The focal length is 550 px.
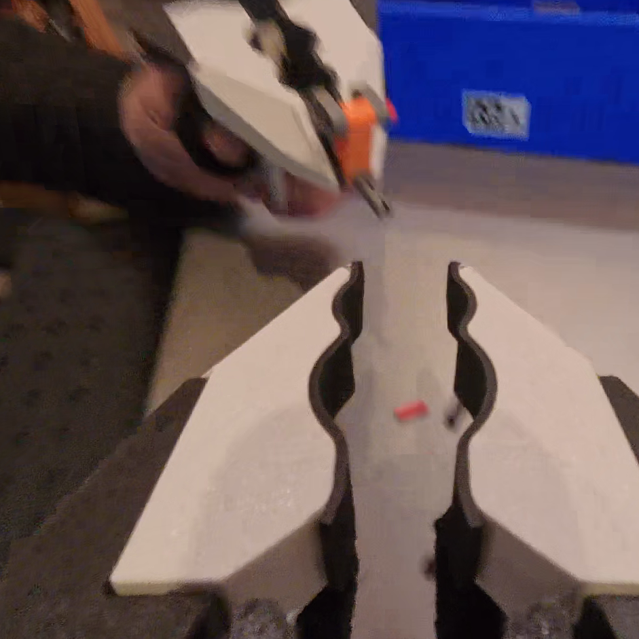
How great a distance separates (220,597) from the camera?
0.065 m

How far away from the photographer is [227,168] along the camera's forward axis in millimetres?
226

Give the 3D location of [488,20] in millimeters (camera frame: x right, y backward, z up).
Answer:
(94, -286, 161)

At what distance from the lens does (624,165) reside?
337 millimetres

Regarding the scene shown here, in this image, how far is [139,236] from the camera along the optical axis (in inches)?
14.26

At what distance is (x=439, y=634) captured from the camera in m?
0.221

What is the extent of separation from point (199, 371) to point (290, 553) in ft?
0.844

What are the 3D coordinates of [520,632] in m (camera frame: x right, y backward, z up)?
(0.022, -0.055, -0.033)

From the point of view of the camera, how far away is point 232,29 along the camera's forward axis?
0.194 metres

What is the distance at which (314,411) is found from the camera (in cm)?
8.7

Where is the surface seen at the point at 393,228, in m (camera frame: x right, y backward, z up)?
(0.051, -0.348, 0.058)

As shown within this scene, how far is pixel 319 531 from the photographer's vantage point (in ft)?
0.230

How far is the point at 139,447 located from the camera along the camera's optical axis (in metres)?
0.085
